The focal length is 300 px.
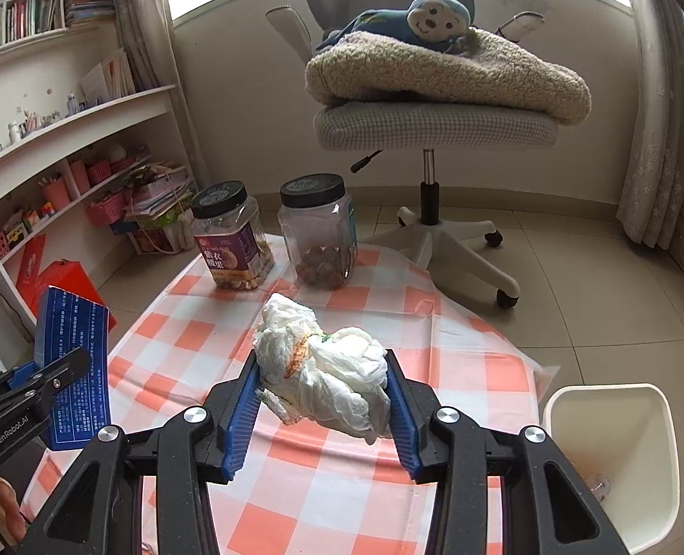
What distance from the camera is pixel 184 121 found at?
43.21 inches

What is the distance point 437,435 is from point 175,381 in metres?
0.394

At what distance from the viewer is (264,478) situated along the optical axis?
0.246m

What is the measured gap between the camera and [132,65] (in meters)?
0.891

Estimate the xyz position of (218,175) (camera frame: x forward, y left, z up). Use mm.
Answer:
(1338, 599, 503)

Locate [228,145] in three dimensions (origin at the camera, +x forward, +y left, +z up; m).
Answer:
(1.235, 0.518, 0.615)

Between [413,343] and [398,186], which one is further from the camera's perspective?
[398,186]

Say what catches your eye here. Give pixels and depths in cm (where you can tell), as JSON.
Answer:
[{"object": "white trash bin", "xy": [614, 459]}, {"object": "labelled nut jar", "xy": [231, 237], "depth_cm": 43.0}, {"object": "office chair", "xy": [431, 116], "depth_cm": 40.0}, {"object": "crumpled white tissue wad", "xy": [323, 371], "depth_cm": 9.2}, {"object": "clear jar", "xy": [320, 233]}]

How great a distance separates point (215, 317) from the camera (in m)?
0.451

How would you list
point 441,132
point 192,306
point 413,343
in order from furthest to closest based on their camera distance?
point 192,306
point 441,132
point 413,343

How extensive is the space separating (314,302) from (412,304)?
142 millimetres

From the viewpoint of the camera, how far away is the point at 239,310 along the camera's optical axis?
456mm

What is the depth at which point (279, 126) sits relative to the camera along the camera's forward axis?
1.159 m

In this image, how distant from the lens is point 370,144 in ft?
1.424

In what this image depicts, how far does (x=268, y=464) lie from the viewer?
0.259 m

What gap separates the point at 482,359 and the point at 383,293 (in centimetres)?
17.6

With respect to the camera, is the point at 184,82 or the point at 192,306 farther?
the point at 184,82

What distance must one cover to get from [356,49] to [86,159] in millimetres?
1323
